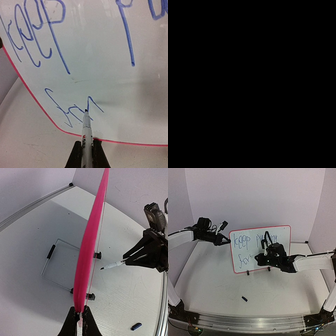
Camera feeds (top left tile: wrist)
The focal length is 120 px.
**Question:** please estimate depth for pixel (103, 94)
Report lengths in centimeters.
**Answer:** 14.6 cm.

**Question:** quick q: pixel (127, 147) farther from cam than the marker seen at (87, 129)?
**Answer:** Yes.

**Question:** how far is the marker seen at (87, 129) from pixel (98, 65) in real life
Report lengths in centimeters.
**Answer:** 6.5 cm

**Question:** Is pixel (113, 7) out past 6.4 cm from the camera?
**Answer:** Yes.

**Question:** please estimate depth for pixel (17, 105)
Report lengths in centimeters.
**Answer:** Around 44.8 cm.

